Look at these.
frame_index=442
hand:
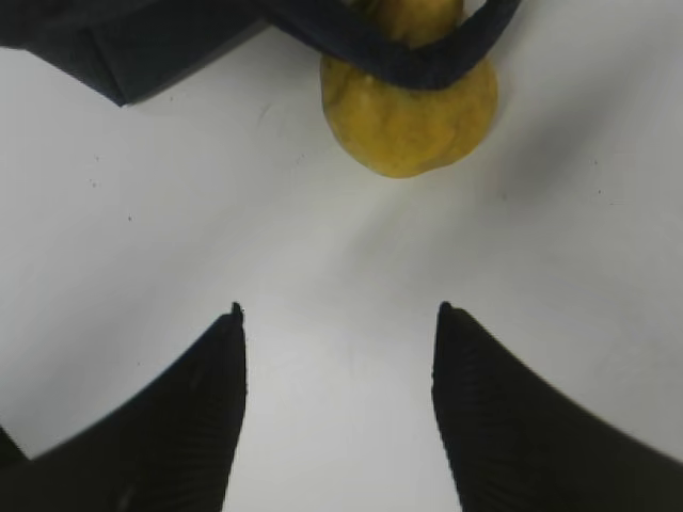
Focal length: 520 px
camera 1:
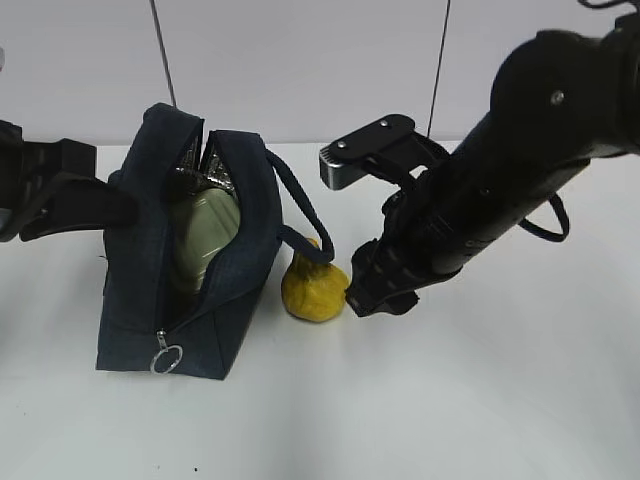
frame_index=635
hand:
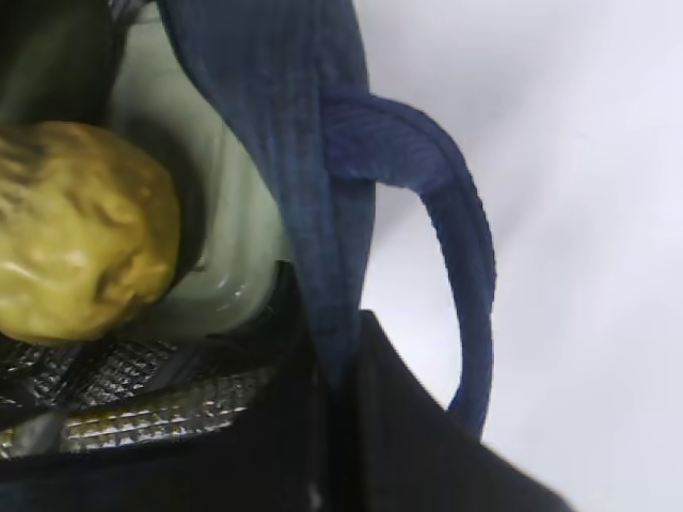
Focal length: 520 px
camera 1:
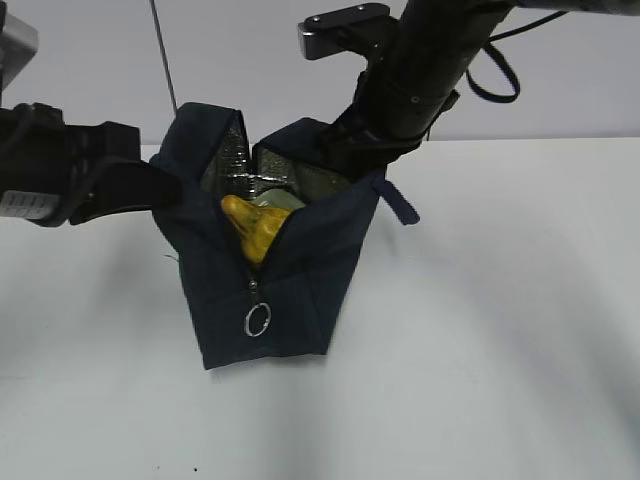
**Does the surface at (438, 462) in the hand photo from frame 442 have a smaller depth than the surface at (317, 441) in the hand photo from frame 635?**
No.

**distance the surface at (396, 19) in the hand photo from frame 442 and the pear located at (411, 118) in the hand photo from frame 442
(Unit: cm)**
3.4

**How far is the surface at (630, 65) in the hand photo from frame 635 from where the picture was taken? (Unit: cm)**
29.0

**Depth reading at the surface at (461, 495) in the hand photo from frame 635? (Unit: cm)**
5.8

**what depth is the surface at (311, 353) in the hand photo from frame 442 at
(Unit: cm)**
24.3

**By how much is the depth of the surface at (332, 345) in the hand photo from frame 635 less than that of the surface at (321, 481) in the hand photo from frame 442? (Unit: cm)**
14.0

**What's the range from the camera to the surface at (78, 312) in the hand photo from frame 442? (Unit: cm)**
25.8

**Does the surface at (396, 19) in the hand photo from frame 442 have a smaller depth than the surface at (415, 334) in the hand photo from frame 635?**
Yes.

